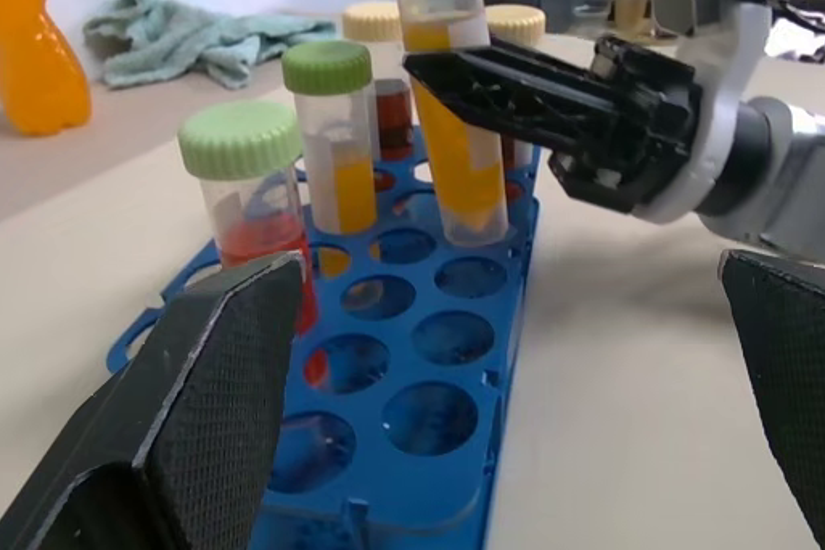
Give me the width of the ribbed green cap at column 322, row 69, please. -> about 3.3cm
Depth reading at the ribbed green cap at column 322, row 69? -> about 23.5cm
